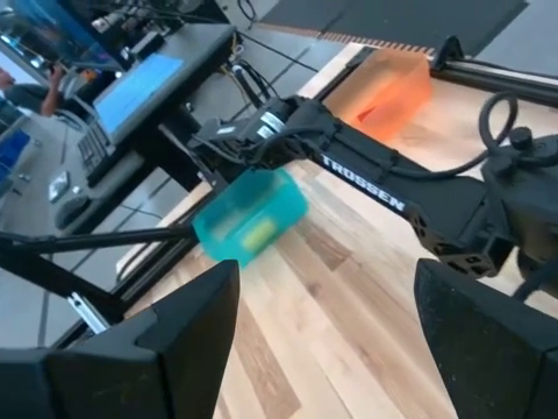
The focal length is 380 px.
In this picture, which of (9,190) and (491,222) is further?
(9,190)

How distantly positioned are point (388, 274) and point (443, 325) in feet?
1.32

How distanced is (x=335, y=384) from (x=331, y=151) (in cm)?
26.6

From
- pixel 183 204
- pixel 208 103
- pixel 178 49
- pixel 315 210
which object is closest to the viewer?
pixel 315 210

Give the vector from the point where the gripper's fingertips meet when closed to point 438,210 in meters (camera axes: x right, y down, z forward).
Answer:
(0.117, -0.019, 0.198)

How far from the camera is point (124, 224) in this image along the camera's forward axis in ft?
9.09

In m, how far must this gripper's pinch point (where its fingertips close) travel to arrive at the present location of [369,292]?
0.39

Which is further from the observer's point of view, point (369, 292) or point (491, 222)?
point (369, 292)

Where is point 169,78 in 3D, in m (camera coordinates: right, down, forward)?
(-0.304, -0.364, 1.063)

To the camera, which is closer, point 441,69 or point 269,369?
point 269,369

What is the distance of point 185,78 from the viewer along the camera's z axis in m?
1.04

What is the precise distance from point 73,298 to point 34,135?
562.8 cm

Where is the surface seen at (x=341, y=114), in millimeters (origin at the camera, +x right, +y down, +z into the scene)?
(117, -178, 707)

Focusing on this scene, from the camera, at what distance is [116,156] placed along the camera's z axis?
111.5cm

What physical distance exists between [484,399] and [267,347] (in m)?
0.47

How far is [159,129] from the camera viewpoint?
1.08 metres

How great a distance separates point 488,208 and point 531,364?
230 mm

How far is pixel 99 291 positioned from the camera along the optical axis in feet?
2.38

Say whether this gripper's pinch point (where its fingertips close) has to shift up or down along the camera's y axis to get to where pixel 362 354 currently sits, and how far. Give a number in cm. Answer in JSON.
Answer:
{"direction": "down", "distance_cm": 14.8}

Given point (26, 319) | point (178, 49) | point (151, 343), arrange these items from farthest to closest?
point (26, 319), point (178, 49), point (151, 343)

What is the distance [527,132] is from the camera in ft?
0.77

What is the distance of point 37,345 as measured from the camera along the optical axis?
8.664 ft

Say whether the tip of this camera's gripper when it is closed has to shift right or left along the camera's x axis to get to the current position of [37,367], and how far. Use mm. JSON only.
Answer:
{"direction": "left", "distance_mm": 38}

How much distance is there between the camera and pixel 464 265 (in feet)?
0.99

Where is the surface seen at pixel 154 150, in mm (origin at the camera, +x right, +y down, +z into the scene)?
(-349, -165, 1074)

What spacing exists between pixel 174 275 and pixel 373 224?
0.41m

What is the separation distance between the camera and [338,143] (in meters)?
0.36
